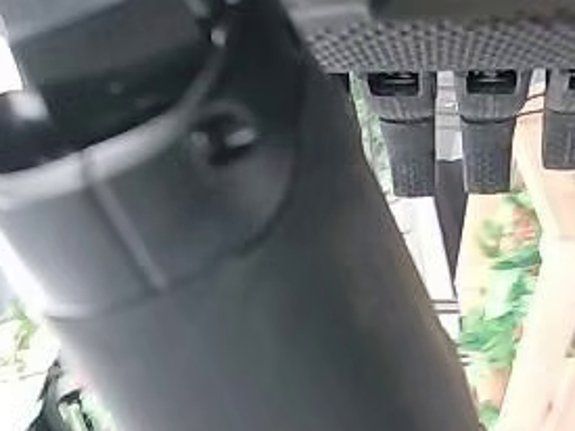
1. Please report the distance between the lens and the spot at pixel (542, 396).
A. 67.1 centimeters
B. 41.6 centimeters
A
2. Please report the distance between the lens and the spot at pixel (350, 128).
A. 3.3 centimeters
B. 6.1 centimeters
B
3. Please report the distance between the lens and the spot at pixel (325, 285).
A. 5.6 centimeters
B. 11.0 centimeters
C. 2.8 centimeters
A
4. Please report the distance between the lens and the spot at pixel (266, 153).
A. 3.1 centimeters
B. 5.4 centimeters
B
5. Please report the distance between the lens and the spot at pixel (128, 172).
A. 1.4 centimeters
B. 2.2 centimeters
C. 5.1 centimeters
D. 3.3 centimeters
C
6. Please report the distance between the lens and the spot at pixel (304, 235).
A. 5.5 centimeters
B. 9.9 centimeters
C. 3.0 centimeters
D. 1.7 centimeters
A
